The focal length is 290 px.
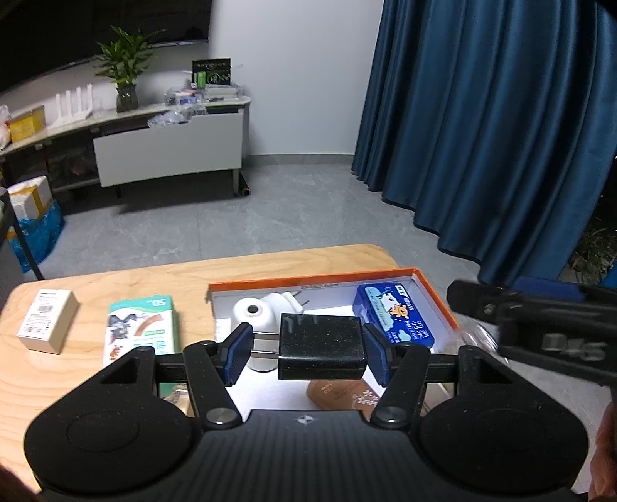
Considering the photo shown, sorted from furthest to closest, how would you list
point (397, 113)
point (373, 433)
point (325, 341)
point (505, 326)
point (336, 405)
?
point (397, 113), point (336, 405), point (325, 341), point (505, 326), point (373, 433)

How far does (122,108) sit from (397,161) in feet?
4.26

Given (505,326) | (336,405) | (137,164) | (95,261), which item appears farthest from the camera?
(137,164)

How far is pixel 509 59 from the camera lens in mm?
604

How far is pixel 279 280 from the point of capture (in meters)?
0.27

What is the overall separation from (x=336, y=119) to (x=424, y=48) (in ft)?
2.35

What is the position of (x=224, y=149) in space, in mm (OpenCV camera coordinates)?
(-325, -450, 1034)

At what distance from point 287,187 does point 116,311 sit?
1.27 meters

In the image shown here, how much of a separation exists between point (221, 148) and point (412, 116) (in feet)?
2.79

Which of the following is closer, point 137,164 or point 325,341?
point 325,341

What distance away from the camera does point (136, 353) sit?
0.08 m

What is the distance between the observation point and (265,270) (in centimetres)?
35.1

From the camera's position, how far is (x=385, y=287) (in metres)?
0.30

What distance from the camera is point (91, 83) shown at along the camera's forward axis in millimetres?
882

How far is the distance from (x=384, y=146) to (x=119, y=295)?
1.39 metres

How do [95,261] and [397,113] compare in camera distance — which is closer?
[95,261]

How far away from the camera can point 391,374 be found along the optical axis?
0.10m

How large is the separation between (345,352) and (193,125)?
1.07m

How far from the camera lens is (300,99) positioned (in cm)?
139.4

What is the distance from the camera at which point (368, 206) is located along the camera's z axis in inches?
53.74

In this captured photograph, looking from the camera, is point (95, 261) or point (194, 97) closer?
point (95, 261)

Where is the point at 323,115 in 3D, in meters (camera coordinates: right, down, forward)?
(0.092, -0.852, 1.493)

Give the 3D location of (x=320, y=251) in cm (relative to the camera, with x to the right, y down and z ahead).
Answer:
(1.7, -1.8, 39.4)
